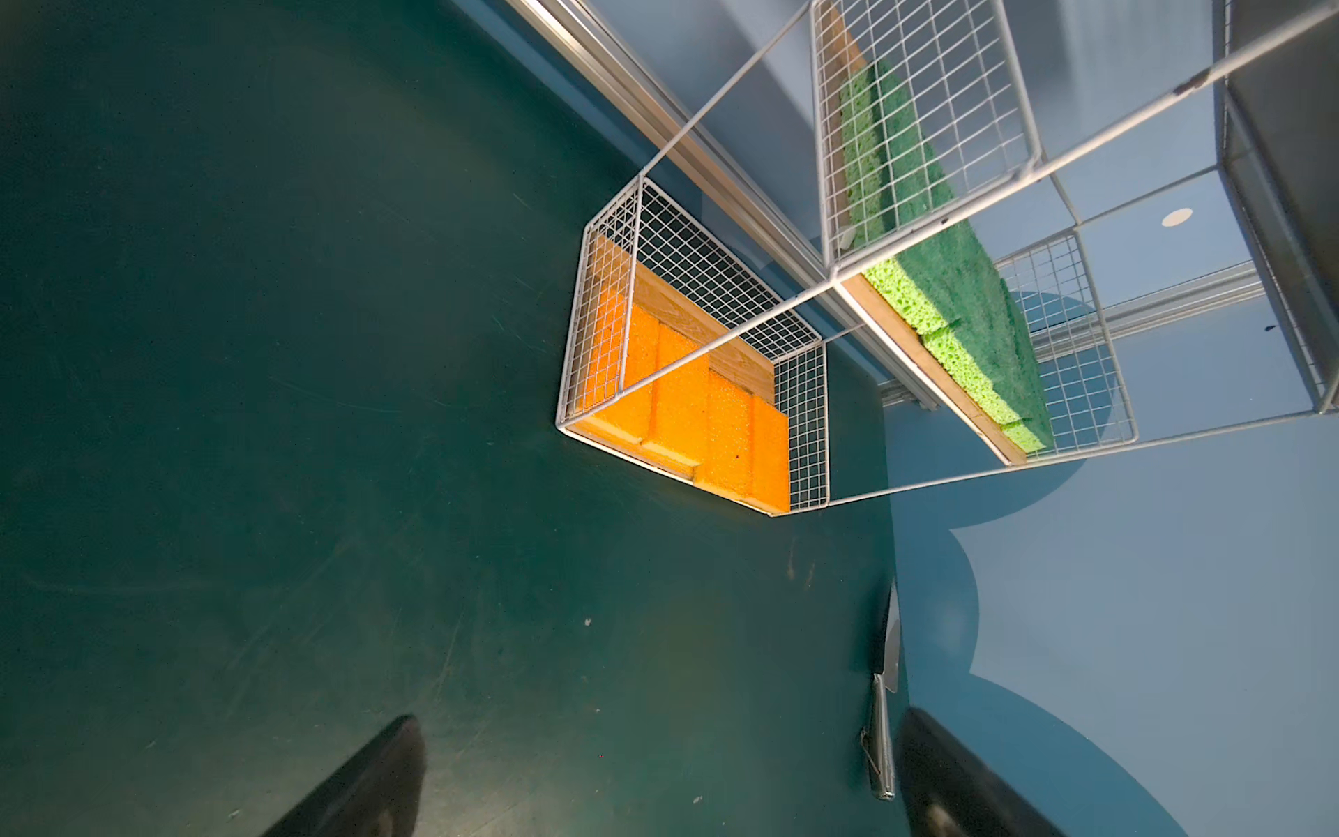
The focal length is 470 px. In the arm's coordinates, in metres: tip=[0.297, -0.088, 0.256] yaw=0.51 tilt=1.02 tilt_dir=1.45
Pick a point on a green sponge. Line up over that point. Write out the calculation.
Green sponge: pixel (941, 286)
Spot straight below the gripper: (365, 642)
Offset right in the picture ≈ 0.164 m
Offset up in the picture ≈ 0.156 m
Picture right, in the arm's axes = (cos(yaw), sin(yaw)) = (cos(0.51), sin(0.51)) = (0.873, 0.488)
Picture up, in the arm's axes = (-sin(yaw), cos(yaw)) = (-0.488, 0.873)
Move = offset right × picture right + offset up × picture up = 0.164 × (0.873, 0.488) + 0.156 × (-0.488, 0.873) = (0.067, 0.216) m
Goal = tip + move = (0.297, -0.088) + (0.067, 0.216) = (0.364, 0.128) m
Distance to move = √(0.067² + 0.216²) = 0.226 m
Already lined up (within 0.02 m)? 0.226 ≥ 0.02, so no
